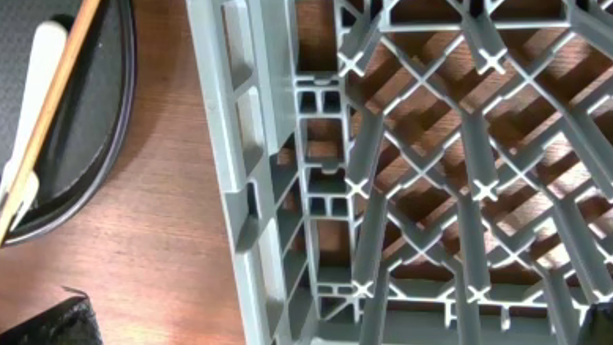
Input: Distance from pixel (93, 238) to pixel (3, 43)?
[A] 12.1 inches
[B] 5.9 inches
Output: B
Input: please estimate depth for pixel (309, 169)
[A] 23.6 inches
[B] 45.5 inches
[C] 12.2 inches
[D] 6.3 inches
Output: C
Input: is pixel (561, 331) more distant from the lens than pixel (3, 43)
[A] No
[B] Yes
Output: A
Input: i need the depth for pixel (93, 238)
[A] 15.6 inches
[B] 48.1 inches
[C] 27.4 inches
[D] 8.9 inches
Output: A
